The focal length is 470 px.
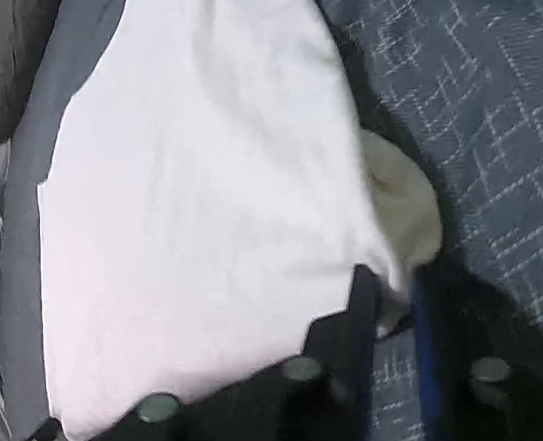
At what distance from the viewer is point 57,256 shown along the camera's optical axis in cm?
43.9

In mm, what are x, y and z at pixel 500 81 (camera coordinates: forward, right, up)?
(110, 60, 37)

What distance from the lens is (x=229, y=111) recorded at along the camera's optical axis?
20.1 centimetres

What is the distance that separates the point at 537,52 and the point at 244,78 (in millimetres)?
127

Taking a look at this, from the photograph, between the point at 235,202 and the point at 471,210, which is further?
the point at 235,202

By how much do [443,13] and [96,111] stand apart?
32.6cm

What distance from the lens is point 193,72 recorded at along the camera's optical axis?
0.759 ft

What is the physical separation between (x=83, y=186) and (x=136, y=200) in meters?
0.126

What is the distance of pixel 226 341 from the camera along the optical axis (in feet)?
0.645

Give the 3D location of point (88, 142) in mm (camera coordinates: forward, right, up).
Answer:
(384, -164, 62)

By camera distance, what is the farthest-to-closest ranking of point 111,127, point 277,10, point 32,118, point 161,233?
1. point 32,118
2. point 111,127
3. point 161,233
4. point 277,10

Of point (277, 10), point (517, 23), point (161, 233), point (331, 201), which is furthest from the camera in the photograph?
point (161, 233)

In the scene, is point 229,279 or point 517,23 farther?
point 229,279

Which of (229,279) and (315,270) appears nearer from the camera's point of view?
(315,270)

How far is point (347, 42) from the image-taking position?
0.546 ft

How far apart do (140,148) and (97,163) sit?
92 mm

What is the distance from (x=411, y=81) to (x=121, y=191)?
22.1 cm

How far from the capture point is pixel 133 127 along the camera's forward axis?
300mm

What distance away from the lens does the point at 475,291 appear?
0.111m

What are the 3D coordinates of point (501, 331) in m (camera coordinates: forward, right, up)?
(0.101, 0.054, -0.029)

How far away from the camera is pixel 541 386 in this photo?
0.069 meters

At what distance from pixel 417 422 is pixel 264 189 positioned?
0.100 m

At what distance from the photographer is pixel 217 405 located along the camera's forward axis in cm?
8.0
